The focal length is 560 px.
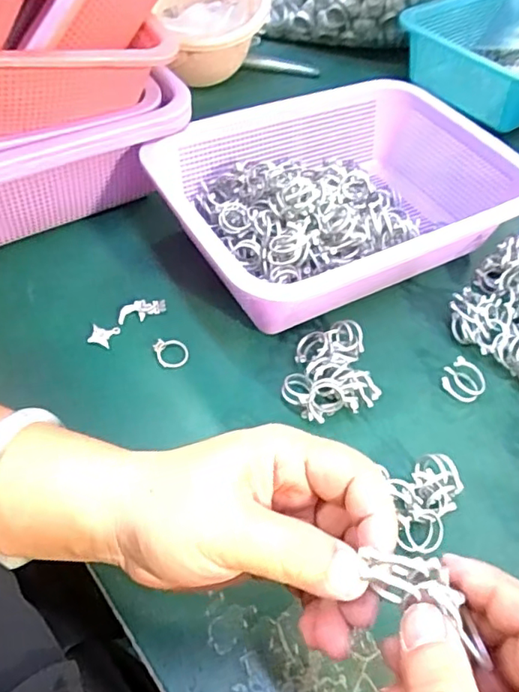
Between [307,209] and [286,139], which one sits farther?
[286,139]

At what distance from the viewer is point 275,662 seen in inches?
10.75

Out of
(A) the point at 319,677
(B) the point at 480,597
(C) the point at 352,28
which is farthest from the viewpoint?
(C) the point at 352,28

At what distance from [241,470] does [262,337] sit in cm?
18.7

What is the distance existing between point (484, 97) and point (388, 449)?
0.42 m

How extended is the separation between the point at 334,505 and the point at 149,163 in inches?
11.68

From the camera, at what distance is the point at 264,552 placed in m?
0.20

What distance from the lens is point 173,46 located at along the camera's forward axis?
0.39 meters

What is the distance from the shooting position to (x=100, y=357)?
1.249 ft

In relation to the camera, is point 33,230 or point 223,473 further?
point 33,230

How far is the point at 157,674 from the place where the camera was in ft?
0.88

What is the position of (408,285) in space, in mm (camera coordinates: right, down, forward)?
(118, -48, 441)

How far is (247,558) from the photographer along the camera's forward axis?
0.651 ft

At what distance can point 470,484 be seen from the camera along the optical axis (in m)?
0.34

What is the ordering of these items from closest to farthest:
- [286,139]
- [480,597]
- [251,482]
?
[480,597], [251,482], [286,139]

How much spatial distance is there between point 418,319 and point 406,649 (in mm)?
273

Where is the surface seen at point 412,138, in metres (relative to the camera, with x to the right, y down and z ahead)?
(0.139, -0.188, 0.500)

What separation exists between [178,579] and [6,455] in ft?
0.29

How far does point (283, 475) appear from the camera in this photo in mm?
222

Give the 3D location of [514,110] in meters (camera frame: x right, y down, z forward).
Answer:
(0.262, -0.242, 0.565)

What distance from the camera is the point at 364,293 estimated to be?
0.41 metres

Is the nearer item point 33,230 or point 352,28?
point 33,230

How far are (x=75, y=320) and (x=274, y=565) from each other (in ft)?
0.83
